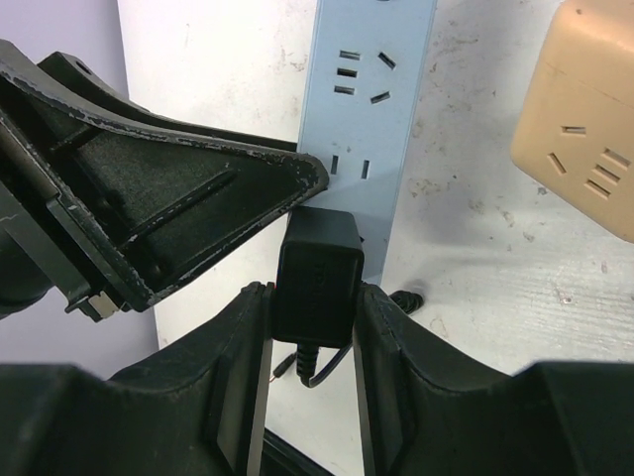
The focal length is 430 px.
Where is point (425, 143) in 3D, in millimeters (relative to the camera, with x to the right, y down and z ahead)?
(60, -52, 237)

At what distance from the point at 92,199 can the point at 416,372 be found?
12.7cm

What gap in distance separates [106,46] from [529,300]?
2.014 ft

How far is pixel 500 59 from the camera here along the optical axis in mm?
199

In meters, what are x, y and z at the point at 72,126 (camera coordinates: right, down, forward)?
(-0.082, -0.038, 0.145)

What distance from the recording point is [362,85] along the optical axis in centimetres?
16.4

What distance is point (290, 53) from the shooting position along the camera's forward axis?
0.314m

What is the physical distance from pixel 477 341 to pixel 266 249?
19.9 centimetres

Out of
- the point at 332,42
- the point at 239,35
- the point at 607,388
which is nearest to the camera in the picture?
the point at 607,388

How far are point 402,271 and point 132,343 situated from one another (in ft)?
1.657

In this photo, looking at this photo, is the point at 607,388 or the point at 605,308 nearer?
the point at 607,388

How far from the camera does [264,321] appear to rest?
0.136 meters

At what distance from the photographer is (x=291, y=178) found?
0.165m

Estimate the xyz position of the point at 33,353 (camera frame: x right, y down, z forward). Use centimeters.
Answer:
(-36.2, 14.7, 54.8)

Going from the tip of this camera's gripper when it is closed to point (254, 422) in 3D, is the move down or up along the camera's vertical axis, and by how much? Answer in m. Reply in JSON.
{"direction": "down", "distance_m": 0.032}

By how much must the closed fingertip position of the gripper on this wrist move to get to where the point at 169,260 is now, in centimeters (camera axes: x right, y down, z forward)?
(-5.4, -1.0, 1.2)

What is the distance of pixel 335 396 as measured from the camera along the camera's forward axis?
1.077 feet

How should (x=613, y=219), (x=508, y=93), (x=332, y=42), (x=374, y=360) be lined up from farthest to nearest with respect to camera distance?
(x=508, y=93) → (x=332, y=42) → (x=613, y=219) → (x=374, y=360)

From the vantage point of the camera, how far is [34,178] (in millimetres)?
145

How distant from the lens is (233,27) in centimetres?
36.7

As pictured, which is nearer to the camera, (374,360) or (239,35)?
(374,360)

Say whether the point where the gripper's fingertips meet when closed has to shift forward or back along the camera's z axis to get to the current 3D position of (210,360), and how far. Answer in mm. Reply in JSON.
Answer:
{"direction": "back", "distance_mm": 70}

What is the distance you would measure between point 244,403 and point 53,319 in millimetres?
566

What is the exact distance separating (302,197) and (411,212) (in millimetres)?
103

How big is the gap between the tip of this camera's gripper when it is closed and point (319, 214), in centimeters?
3.2

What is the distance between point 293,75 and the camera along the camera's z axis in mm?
314

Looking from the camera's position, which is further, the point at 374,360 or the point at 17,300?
the point at 17,300
